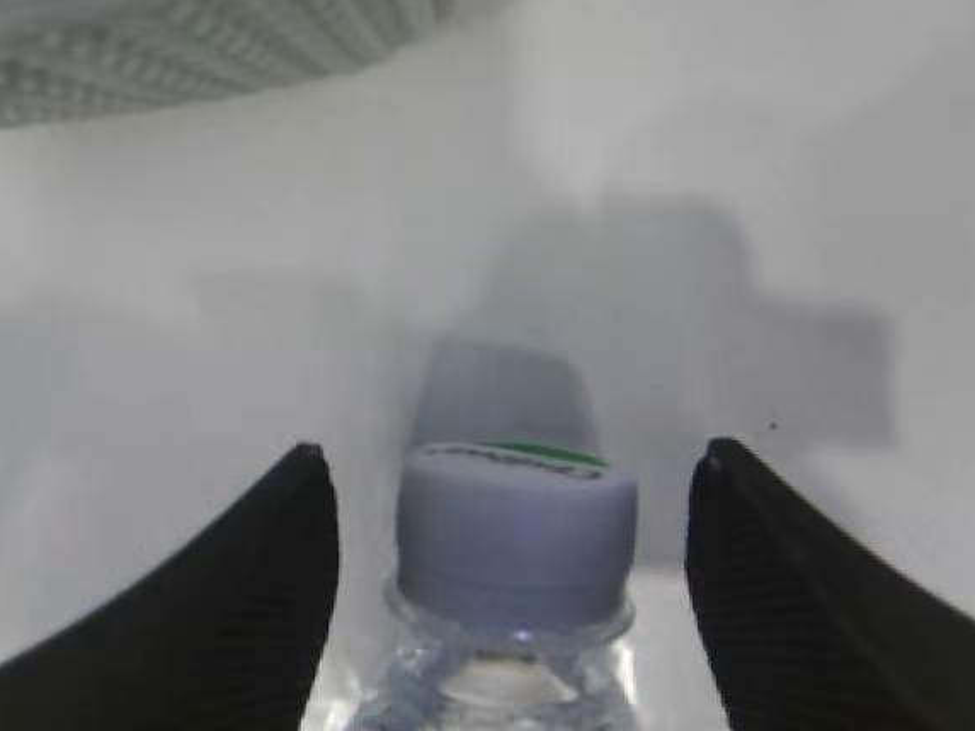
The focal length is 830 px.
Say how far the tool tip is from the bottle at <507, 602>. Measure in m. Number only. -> 0.025
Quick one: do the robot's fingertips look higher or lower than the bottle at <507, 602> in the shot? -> higher
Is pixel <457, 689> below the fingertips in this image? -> yes
